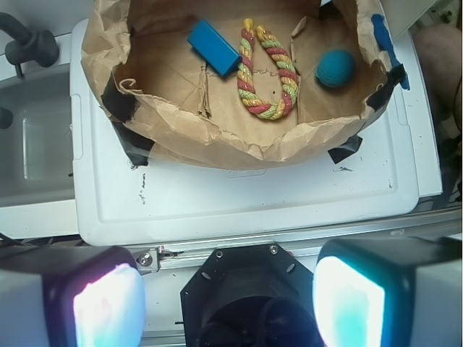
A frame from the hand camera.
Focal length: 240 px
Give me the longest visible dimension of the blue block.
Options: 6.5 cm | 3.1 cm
6.5 cm
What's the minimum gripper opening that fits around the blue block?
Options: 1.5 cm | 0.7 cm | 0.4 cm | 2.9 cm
2.9 cm
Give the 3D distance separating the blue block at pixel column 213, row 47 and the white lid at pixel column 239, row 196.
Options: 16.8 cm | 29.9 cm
16.8 cm
